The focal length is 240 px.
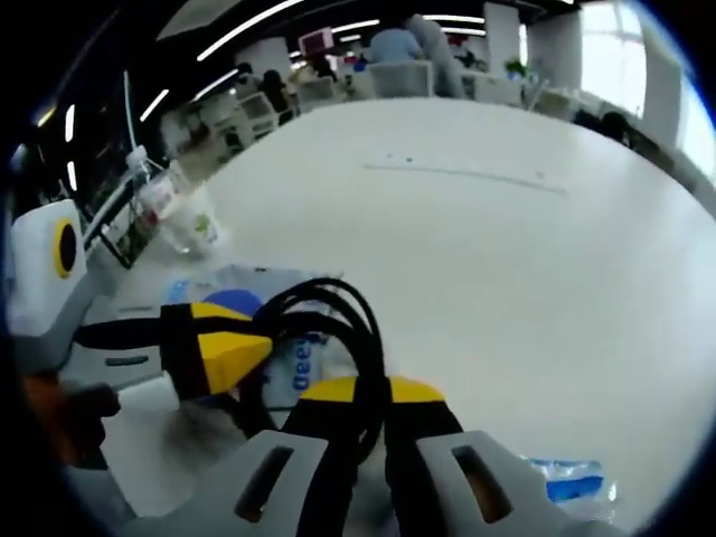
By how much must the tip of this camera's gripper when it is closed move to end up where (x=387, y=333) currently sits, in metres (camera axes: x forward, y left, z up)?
(0.032, -0.002, 0.014)

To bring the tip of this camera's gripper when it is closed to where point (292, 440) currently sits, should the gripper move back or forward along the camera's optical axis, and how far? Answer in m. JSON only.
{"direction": "back", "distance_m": 0.074}

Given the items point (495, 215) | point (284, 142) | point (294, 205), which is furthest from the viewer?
point (284, 142)

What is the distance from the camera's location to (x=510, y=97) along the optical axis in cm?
178.9

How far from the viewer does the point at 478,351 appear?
0.457 ft

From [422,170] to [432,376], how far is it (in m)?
0.26

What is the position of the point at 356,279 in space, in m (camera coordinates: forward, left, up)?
(0.195, 0.010, -0.005)

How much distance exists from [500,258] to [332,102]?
2625 millimetres

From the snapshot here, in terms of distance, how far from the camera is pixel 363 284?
7.48 inches

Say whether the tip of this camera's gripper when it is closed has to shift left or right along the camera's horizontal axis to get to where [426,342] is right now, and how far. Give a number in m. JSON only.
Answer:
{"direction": "right", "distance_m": 0.027}

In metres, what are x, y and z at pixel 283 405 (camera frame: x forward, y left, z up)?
(0.129, 0.055, -0.085)

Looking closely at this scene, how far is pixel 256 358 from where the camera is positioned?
11.5 centimetres

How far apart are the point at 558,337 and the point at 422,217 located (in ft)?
0.55

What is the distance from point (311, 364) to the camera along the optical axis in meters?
0.14

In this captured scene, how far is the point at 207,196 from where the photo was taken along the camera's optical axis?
0.23 metres

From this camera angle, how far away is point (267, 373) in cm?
14.5

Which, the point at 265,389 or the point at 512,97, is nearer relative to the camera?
the point at 265,389

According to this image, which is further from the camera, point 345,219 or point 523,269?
point 345,219

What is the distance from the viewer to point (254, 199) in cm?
32.8

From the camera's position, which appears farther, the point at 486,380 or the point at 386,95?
the point at 386,95

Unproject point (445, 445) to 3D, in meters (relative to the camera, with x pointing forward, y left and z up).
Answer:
(0.053, -0.022, -0.050)

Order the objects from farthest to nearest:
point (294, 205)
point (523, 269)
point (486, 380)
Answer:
point (294, 205), point (523, 269), point (486, 380)

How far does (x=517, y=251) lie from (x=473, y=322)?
3.45 inches

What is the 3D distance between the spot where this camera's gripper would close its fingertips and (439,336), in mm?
46

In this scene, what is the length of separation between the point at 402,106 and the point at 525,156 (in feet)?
1.44

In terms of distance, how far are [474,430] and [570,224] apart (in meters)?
0.24

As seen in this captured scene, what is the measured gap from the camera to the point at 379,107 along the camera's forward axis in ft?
1.98
